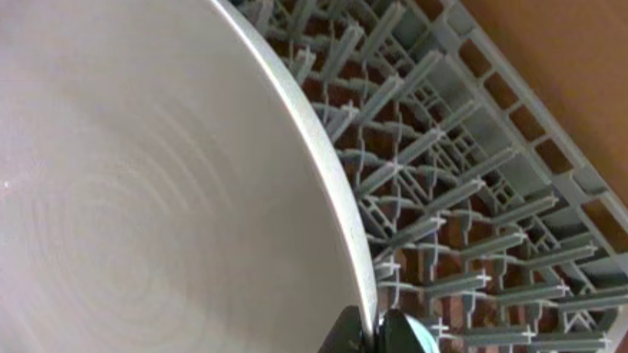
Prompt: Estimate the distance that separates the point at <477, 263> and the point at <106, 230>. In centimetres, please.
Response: That's roughly 35.3 cm.

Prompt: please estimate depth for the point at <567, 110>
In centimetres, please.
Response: Around 41.9 cm.

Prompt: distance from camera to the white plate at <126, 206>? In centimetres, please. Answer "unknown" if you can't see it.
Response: Roughly 15.5 cm.

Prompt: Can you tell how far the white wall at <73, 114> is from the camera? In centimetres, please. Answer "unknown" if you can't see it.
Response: unknown

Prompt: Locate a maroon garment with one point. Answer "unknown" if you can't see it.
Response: unknown

